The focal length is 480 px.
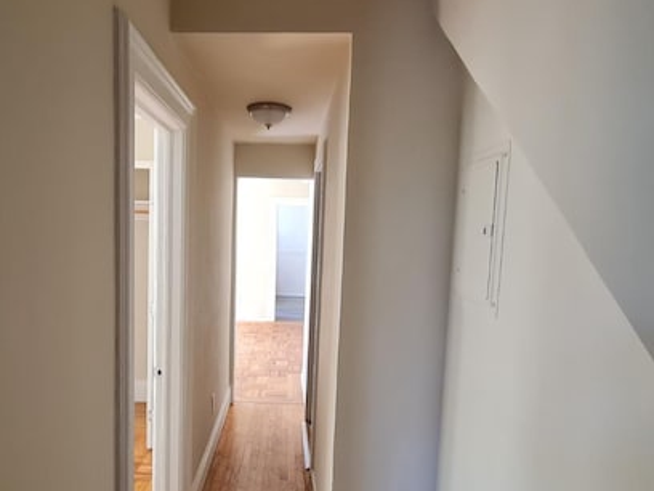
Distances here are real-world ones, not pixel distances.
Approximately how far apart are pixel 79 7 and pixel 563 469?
1.46 m

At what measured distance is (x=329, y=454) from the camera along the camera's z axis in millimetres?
2004

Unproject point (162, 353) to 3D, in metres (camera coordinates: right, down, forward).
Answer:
(-0.72, 0.47, 2.00)

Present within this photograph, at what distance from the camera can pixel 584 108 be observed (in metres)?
0.89

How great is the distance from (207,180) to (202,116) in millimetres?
377

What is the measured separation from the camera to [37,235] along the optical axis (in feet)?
2.61

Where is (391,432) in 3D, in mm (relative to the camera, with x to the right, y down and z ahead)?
(242, 725, 1879)

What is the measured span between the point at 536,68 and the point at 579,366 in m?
0.63

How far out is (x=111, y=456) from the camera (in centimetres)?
117

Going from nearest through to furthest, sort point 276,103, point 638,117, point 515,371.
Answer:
1. point 638,117
2. point 515,371
3. point 276,103

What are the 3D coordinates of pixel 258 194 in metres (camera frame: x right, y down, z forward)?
(-1.13, -0.80, 7.73)

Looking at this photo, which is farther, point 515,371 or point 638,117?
point 515,371

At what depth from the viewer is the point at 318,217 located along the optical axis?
127 inches

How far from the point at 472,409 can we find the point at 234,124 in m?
2.41

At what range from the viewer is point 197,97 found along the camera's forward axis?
2224mm

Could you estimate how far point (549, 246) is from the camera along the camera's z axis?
1277 mm

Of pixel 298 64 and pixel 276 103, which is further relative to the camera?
pixel 276 103

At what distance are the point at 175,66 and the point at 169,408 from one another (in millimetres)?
1412

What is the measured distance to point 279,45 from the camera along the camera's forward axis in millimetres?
1857

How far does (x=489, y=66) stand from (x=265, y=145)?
3098 mm

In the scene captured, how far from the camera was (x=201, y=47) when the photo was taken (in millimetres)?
1870

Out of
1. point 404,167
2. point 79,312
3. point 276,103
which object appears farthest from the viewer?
point 276,103

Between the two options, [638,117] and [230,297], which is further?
[230,297]
